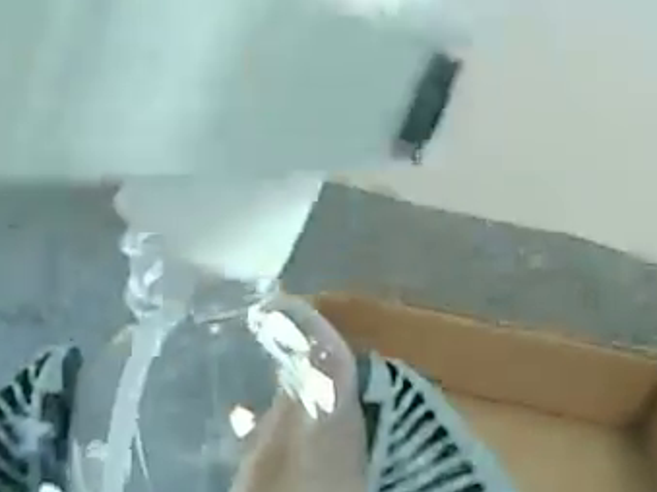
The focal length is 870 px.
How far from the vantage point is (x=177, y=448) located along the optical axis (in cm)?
11.2

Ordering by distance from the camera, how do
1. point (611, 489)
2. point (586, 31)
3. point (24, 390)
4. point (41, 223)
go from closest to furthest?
point (24, 390) → point (611, 489) → point (586, 31) → point (41, 223)

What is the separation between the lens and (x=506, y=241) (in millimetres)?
509

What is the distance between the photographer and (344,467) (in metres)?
0.12

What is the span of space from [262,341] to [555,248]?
41.3 centimetres

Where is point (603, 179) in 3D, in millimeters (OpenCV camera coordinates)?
(147, -36, 485)

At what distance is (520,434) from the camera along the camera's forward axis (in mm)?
380

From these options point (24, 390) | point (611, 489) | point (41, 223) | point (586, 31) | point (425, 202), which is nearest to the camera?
point (24, 390)

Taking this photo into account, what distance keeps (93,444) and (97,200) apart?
421 millimetres

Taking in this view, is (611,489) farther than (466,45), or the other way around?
(466,45)

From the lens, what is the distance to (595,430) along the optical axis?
38.4 cm

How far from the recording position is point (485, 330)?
1.249 feet

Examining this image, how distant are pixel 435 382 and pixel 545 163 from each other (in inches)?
6.41

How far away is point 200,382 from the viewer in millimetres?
112

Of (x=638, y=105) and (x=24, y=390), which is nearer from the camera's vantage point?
(x=24, y=390)

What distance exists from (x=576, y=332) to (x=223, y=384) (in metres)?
0.36

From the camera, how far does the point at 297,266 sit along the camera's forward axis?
0.47 metres

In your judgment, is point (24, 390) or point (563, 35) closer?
point (24, 390)

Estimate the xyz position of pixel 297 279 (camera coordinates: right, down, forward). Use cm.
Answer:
(-1.6, 1.8, 46.3)

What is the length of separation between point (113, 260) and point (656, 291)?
287mm

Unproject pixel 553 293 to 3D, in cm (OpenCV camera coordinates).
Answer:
(11.6, 2.4, 47.0)

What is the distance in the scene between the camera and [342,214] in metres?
0.52

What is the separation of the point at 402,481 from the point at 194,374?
0.03 meters
